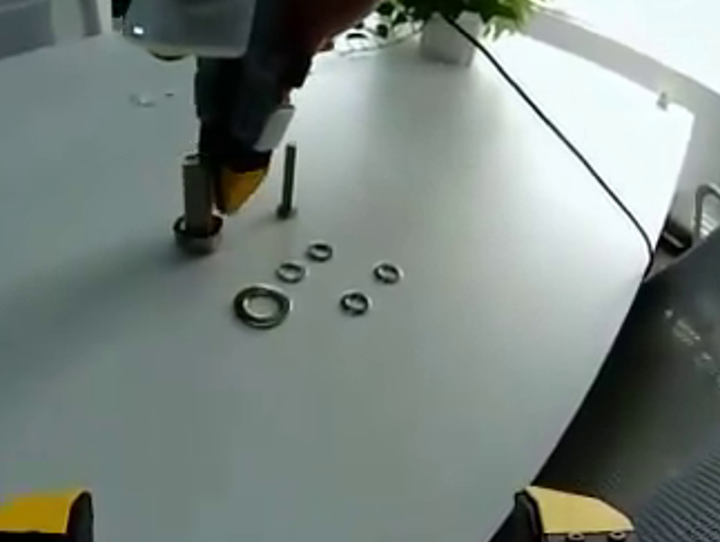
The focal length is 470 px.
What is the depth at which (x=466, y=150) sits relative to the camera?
558 millimetres

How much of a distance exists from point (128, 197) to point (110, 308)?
0.140 meters

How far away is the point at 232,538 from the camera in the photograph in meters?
0.173

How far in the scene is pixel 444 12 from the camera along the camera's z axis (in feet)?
2.877

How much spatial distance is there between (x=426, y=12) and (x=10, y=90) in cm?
81.2

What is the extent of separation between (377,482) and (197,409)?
0.319 ft

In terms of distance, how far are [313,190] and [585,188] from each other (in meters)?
0.360

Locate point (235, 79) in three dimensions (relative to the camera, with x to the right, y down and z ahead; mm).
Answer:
(-76, -123, 275)

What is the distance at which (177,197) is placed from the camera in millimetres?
371

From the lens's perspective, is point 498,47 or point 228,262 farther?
point 498,47

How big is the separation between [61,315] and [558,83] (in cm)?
120.7

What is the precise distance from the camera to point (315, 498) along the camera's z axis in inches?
7.71

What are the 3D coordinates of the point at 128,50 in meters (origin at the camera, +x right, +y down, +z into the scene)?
(-0.441, -0.448, 0.782)

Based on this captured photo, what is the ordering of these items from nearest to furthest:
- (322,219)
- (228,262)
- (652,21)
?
(228,262)
(322,219)
(652,21)

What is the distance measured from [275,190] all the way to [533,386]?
10.31 inches

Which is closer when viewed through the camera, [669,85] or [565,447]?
[565,447]

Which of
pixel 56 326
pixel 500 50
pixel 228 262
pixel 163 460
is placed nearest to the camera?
pixel 163 460

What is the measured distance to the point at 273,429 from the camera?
221mm

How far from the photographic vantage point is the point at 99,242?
1.018 feet

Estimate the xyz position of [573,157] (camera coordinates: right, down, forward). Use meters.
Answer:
(0.320, -0.167, 0.635)

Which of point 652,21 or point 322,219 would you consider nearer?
point 322,219

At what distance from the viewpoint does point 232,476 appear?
0.196 metres

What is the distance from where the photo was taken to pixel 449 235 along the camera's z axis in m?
0.391
